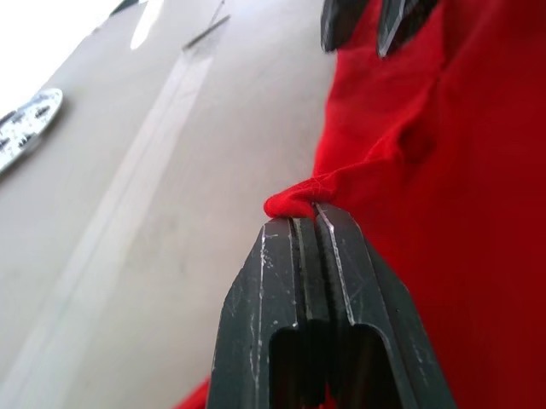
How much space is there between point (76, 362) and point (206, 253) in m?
0.089

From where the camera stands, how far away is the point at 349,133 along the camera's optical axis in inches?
6.65

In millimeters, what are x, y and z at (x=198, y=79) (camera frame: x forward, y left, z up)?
(333, 74, 123)

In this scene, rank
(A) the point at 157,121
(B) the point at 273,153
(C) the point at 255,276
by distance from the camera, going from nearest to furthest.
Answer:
(C) the point at 255,276, (B) the point at 273,153, (A) the point at 157,121

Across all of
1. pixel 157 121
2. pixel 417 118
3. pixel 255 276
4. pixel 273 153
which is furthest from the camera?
pixel 157 121

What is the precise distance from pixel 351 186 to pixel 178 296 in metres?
0.104

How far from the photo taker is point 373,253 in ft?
0.226

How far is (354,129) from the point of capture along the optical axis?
6.67 inches

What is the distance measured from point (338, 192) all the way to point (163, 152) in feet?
0.626

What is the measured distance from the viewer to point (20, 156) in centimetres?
41.5

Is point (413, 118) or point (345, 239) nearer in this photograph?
point (345, 239)

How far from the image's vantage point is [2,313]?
23.5 centimetres

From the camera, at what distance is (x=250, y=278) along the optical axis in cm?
6.5

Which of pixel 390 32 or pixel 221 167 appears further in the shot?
pixel 221 167

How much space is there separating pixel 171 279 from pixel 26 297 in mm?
132

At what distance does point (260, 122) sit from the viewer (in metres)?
0.234

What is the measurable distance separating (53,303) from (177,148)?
0.137 meters

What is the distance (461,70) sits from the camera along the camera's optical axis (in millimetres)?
160

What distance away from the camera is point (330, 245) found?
2.73 inches

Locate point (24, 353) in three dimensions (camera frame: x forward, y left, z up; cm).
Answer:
(19.9, 14.9, -9.0)

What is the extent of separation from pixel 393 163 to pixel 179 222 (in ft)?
0.432

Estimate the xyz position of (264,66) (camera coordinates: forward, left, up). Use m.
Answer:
(0.283, 0.007, 0.116)

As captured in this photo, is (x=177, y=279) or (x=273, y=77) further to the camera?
(x=273, y=77)
